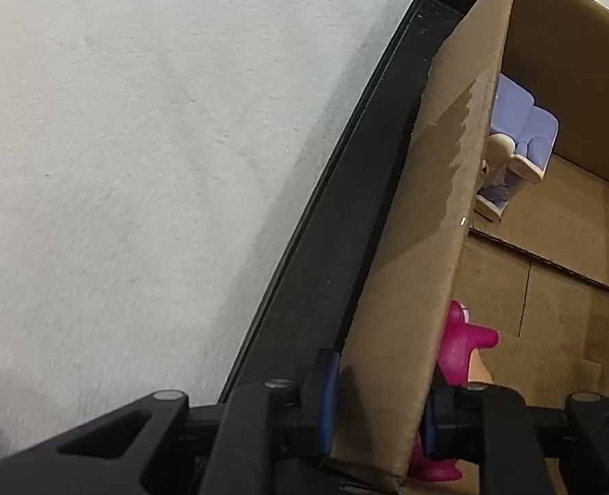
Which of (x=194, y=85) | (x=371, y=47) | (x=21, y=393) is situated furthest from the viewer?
(x=371, y=47)

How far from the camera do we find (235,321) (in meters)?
0.208

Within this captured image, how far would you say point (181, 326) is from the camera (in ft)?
0.666

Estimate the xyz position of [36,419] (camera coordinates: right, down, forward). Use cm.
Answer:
(-11.0, 6.8, 17.8)

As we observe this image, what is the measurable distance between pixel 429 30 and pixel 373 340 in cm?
20.9

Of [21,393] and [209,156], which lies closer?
[21,393]

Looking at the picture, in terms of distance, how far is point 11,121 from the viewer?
0.213 m

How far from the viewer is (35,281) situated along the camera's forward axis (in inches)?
7.68

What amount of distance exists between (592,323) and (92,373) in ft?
0.780

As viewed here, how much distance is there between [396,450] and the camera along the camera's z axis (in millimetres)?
105

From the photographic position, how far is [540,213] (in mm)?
243

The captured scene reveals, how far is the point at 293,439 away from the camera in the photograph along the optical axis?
0.316 ft

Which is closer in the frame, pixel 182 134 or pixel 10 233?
pixel 10 233

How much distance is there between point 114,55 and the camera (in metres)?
0.235

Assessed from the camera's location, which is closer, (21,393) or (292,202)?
(21,393)

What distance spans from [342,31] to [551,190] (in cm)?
14.5

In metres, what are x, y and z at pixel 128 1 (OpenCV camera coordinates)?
(-0.100, -0.132, 0.247)

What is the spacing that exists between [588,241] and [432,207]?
0.151 meters

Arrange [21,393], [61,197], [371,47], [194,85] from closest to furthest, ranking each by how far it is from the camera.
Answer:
1. [21,393]
2. [61,197]
3. [194,85]
4. [371,47]

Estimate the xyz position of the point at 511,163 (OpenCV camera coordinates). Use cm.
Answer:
(8.7, -3.6, 20.2)

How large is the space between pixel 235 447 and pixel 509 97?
0.192 metres

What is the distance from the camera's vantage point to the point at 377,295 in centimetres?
16.8

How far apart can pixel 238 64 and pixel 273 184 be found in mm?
69
